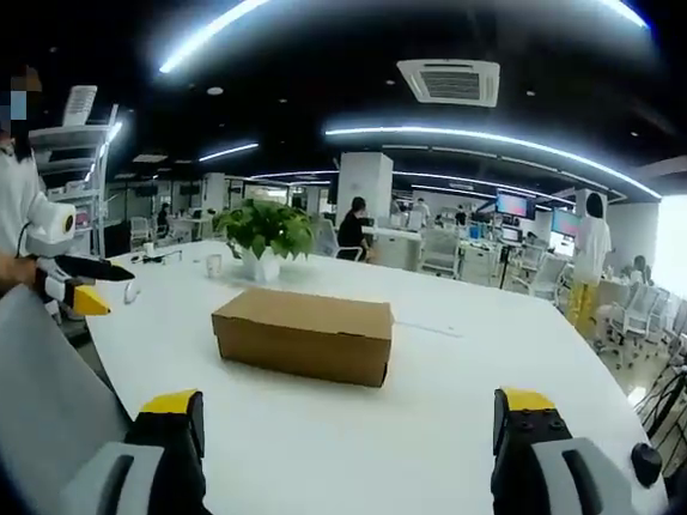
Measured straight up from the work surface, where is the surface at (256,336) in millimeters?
Around 63 millimeters.

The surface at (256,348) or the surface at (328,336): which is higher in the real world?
The surface at (328,336).

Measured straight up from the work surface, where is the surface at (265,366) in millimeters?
Around 0 millimeters.

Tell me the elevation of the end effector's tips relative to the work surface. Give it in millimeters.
Around 175 millimeters.

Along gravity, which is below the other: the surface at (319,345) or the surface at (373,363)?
The surface at (373,363).

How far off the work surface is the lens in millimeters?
Around 263 millimeters.

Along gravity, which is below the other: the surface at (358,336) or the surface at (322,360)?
The surface at (322,360).

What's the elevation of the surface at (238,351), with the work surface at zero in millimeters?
Around 24 millimeters.

